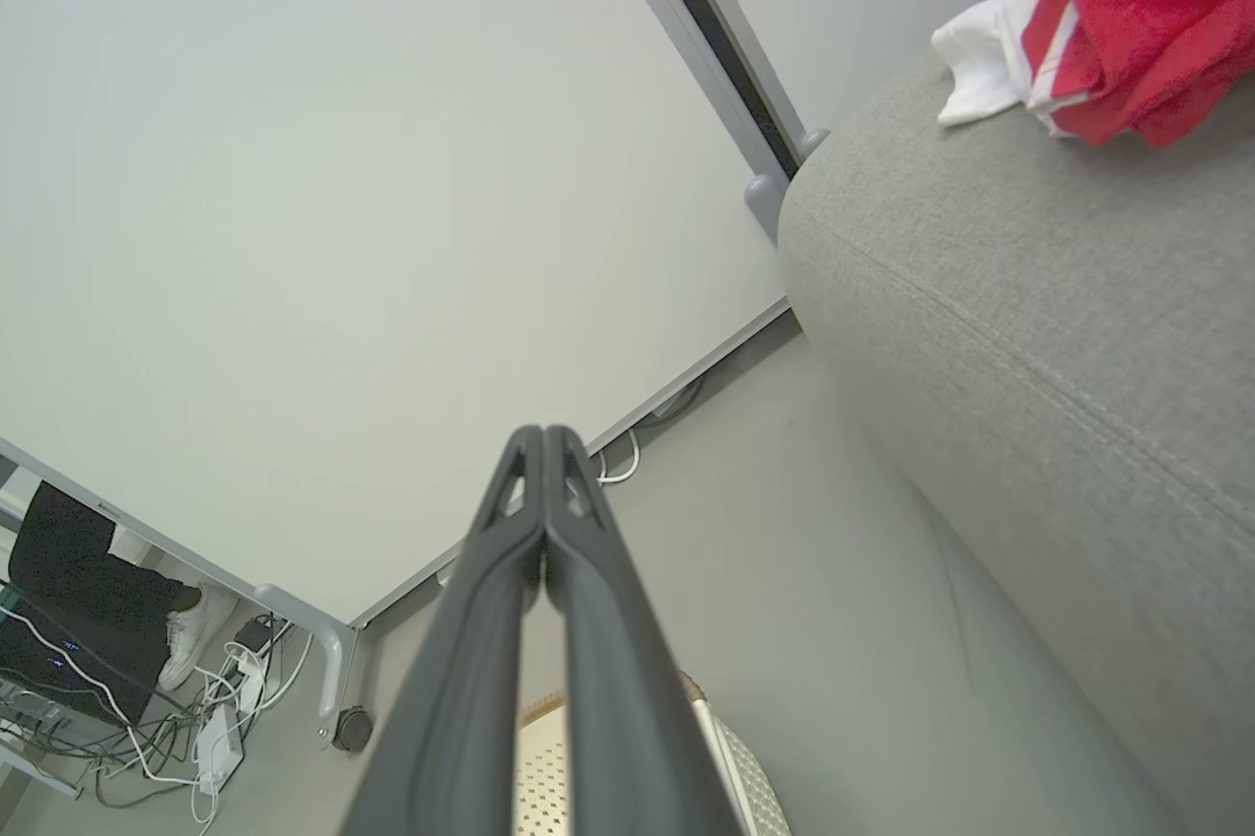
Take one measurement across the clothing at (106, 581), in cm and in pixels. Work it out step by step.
Actual size ≈ 45.6 cm
Opposite edges: (20, 530), (165, 617)
Size in pixels = √((165 − 20)² + (617 − 530)²) = 169 px
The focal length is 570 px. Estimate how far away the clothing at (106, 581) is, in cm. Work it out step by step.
Depth = focal length × actual size / size in pixels = 570 × 45.6 / 169 = 153.8 cm
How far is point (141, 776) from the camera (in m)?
1.374
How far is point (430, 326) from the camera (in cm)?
73.4
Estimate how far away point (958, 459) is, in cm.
27.1
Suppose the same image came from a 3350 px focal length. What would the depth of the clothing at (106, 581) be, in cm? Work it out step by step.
Depth = focal length × actual size / size in pixels = 3350 × 45.6 / 169 = 903.9 cm
